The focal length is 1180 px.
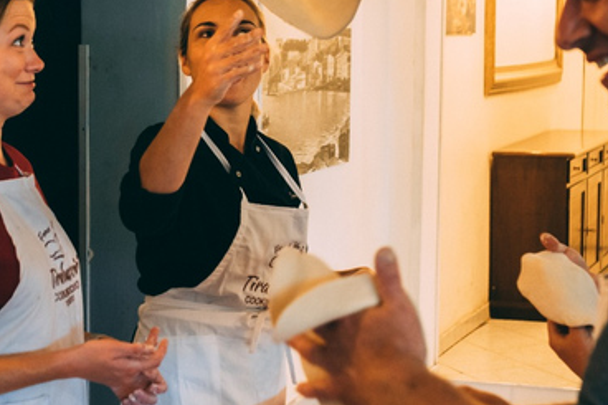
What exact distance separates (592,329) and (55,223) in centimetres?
108

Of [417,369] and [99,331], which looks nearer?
[417,369]

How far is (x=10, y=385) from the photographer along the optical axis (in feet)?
6.80

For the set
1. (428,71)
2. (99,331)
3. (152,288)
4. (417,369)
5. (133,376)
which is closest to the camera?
(417,369)

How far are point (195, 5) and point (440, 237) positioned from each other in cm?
364

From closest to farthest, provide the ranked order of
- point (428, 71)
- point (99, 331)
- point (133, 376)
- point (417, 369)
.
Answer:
point (417, 369)
point (133, 376)
point (99, 331)
point (428, 71)

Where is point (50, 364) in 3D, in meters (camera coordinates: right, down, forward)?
(-0.46, 0.29, 2.09)

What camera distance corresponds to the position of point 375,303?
1.12 m

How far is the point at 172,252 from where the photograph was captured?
107 inches

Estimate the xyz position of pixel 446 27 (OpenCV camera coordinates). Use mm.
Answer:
(744, -915, 6311)

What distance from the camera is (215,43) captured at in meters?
2.49

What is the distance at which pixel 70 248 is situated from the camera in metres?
2.36

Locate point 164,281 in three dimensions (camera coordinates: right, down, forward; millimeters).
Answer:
(-328, 186, 2755)

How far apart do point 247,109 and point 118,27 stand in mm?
1165

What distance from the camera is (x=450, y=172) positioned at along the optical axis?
666cm

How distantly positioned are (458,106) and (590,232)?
197cm

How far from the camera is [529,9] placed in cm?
838

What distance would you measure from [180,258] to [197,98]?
434mm

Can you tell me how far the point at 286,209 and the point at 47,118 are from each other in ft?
5.03

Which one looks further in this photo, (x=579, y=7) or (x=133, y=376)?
(x=133, y=376)

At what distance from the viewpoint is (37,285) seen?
2185 mm

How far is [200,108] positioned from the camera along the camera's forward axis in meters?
2.48

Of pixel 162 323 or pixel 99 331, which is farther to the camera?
pixel 99 331
